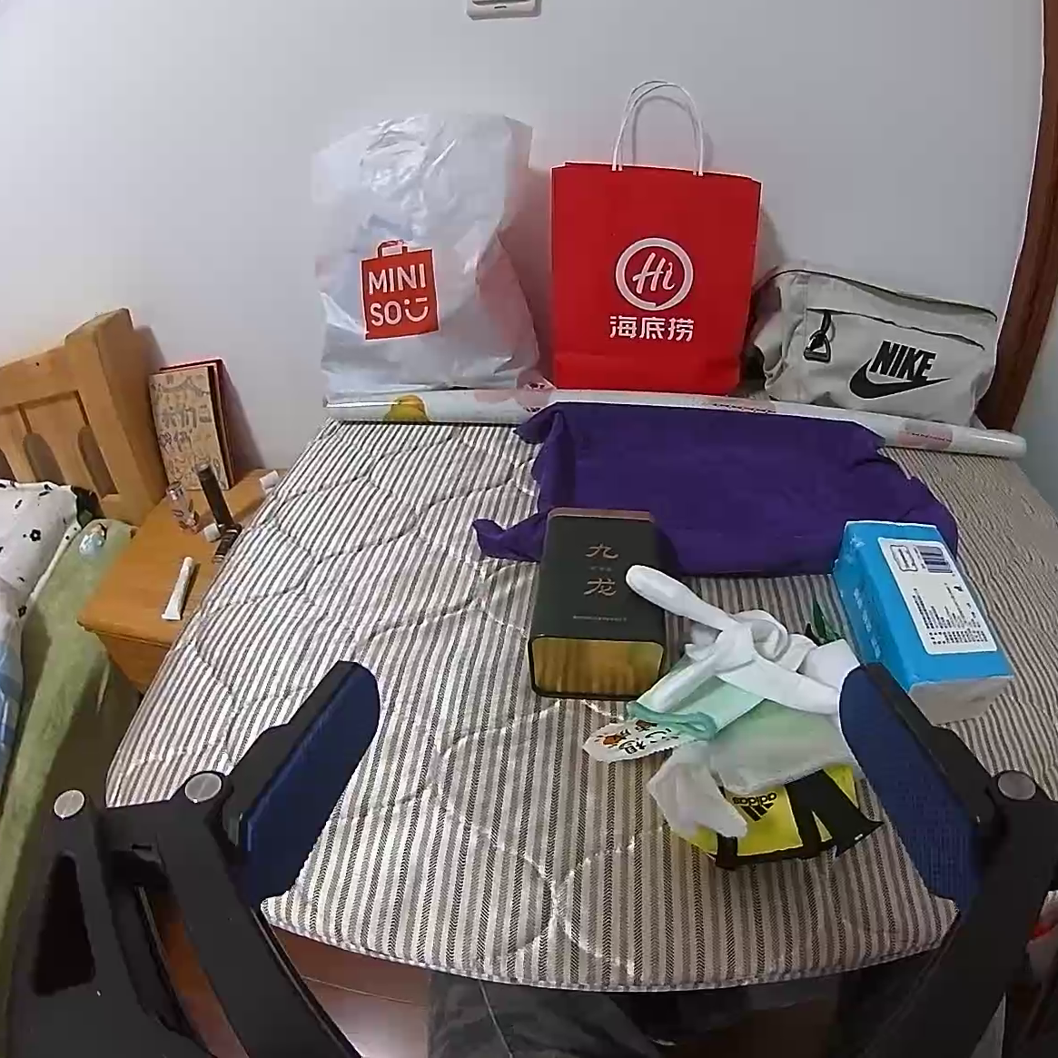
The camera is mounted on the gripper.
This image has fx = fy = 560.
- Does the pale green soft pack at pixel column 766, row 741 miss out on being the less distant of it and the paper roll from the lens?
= no
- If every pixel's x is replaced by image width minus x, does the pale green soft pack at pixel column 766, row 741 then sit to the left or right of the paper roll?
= right
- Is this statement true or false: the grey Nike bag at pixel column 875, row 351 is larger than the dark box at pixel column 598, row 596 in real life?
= true
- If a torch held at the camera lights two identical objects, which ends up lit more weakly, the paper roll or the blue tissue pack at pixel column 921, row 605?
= the paper roll
